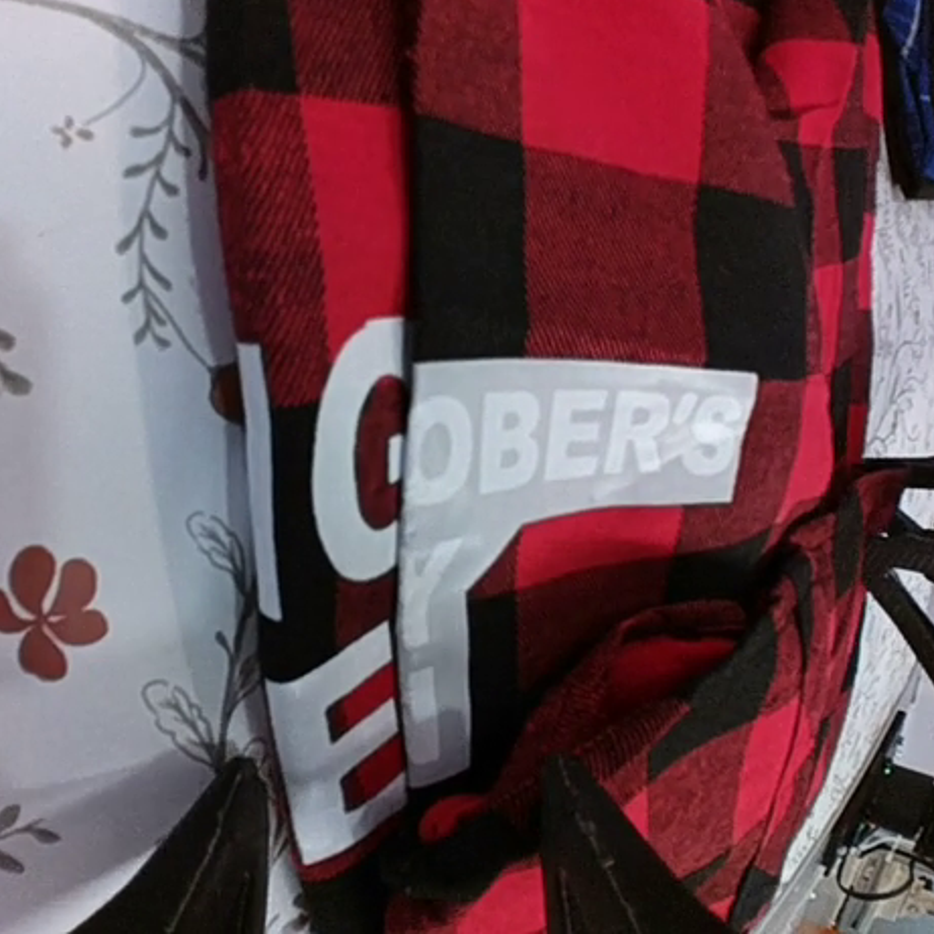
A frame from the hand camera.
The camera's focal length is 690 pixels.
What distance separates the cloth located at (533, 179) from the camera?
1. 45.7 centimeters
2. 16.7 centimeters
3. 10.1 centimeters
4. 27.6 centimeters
3
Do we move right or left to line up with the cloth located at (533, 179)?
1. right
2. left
1
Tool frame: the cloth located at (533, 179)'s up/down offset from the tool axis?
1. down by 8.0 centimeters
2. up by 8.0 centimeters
2
